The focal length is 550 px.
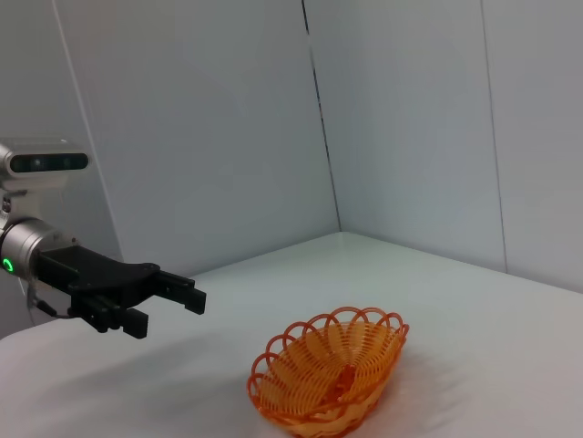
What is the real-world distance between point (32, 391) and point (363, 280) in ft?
1.386

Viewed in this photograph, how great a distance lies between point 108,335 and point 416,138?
498 mm

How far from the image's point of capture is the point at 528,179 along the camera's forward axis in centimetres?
62.7

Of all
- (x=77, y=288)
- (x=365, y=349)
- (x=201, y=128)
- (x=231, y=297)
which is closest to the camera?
(x=77, y=288)

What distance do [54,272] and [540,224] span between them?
51.0 centimetres

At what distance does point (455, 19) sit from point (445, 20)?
17 mm

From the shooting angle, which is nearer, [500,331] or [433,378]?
[433,378]

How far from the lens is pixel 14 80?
935 mm

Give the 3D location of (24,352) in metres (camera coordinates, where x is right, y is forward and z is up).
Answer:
(-0.355, 0.725, -0.171)

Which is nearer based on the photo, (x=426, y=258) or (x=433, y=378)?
(x=433, y=378)

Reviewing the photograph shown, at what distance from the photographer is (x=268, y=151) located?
0.966 meters

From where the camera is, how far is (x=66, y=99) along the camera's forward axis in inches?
38.06

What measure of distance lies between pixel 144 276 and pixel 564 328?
397 mm

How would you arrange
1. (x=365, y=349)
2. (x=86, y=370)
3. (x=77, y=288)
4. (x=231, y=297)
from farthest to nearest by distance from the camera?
(x=231, y=297), (x=86, y=370), (x=365, y=349), (x=77, y=288)

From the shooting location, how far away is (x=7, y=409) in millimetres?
578

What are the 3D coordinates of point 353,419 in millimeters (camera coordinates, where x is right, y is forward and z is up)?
(43, 421, -150)

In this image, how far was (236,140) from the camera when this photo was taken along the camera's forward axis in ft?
3.080

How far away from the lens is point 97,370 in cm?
63.0

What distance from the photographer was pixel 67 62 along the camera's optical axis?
823 millimetres

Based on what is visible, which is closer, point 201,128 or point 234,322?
point 234,322

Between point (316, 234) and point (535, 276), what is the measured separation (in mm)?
447

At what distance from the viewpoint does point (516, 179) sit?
643 mm

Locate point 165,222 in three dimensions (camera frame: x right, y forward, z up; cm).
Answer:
(-21.7, 91.0, -0.2)
